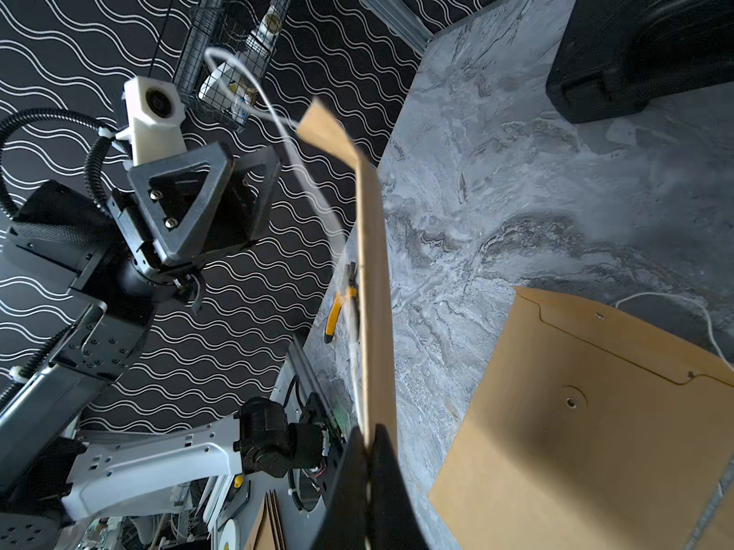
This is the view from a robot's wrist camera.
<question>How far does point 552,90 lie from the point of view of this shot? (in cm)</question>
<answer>29.7 cm</answer>
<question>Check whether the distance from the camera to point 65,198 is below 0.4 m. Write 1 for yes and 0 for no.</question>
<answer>1</answer>
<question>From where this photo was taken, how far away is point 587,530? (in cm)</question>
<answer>23.1 cm</answer>
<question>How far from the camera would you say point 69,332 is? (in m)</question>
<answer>0.289 m</answer>
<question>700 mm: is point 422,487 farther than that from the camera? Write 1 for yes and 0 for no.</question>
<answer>0</answer>
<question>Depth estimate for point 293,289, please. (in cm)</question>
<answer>76.1 cm</answer>
